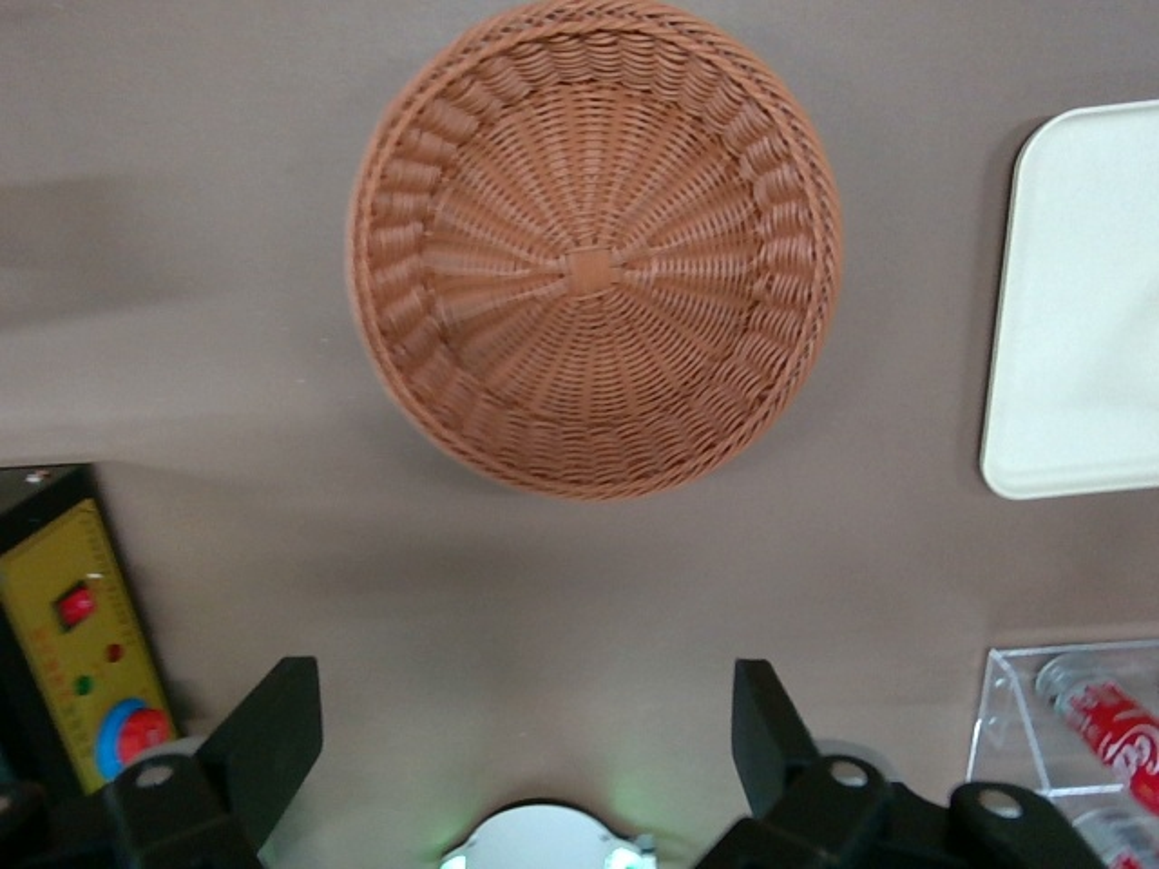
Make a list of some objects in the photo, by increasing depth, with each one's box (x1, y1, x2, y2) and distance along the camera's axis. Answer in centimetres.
1. round wicker basket: [350, 0, 840, 500], 45.1 cm
2. yellow black control box: [0, 465, 176, 798], 49.4 cm
3. white rectangular tray: [982, 101, 1159, 498], 50.1 cm
4. red Coca-Cola bottle: [1036, 654, 1159, 815], 51.3 cm
5. clear plastic container: [967, 641, 1159, 820], 62.1 cm

